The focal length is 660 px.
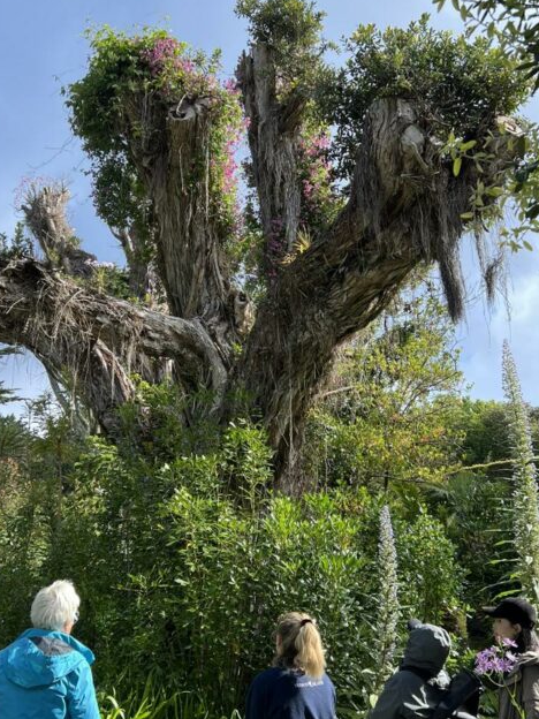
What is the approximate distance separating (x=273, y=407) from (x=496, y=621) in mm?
4563

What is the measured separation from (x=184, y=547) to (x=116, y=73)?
21.8 feet

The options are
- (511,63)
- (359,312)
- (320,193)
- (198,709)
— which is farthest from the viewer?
(320,193)

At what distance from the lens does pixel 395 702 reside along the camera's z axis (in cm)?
296

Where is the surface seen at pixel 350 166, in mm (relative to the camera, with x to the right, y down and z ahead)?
(944, -2247, 7747)

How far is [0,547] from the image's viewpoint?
6.42 metres

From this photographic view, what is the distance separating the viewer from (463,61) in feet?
21.8

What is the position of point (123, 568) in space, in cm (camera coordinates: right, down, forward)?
(-123, 176, 556)

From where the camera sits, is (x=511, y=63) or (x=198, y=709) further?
(x=511, y=63)

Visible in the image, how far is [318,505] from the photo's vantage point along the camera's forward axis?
5221 mm

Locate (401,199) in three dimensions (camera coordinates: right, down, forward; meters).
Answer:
(1.32, -1.60, 6.69)

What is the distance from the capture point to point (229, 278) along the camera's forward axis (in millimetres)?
9520

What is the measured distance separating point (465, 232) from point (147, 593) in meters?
4.50

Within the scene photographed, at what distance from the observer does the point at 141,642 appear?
15.5 feet

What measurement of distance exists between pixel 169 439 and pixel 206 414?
3.79ft

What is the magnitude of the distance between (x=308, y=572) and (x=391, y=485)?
14.3ft

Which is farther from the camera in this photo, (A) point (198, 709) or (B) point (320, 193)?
(B) point (320, 193)

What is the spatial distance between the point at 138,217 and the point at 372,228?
15.2ft

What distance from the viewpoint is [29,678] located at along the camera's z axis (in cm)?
274

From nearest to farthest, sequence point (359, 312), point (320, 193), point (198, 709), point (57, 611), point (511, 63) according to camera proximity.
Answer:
point (57, 611) < point (198, 709) < point (511, 63) < point (359, 312) < point (320, 193)

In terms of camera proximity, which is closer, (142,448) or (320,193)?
(142,448)

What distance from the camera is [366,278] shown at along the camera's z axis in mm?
7202

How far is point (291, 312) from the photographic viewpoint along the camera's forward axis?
7.76 metres
